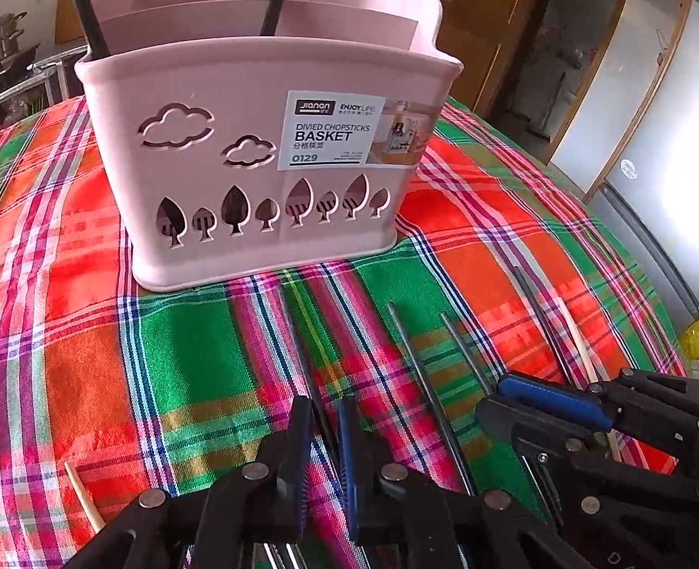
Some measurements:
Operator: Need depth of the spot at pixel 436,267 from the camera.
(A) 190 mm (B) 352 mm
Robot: (A) 190 mm
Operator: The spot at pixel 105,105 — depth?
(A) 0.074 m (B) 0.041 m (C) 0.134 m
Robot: (A) 0.074 m
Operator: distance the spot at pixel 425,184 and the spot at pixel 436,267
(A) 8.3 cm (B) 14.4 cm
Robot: (A) 8.3 cm
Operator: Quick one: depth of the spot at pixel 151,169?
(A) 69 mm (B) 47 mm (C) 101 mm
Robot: (C) 101 mm
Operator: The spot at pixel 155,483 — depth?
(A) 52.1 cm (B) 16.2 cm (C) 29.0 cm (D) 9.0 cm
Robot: (D) 9.0 cm
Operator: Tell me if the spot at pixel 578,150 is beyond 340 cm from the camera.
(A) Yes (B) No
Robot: (B) No
